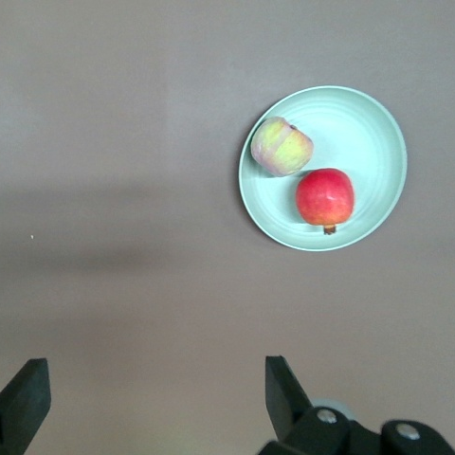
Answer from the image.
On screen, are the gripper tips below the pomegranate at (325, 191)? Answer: yes
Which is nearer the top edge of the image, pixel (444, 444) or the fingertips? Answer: the fingertips
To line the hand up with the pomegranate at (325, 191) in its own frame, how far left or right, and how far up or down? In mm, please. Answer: 196mm to the right; 71mm up
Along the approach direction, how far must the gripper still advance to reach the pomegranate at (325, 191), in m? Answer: 0.307m
